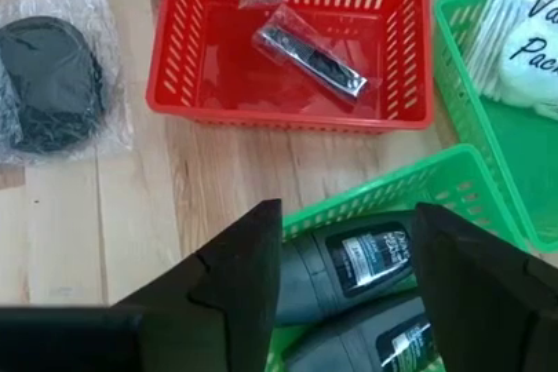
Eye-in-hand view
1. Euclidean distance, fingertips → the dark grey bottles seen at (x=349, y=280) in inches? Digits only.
5.2
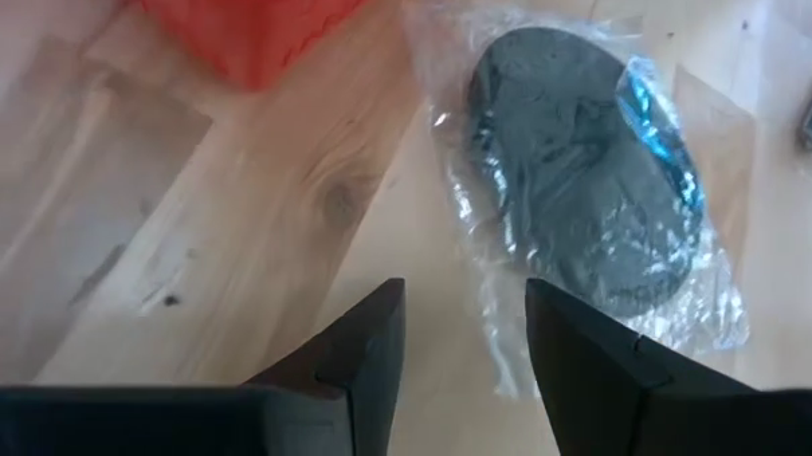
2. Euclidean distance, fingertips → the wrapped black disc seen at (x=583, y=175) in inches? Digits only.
2.2
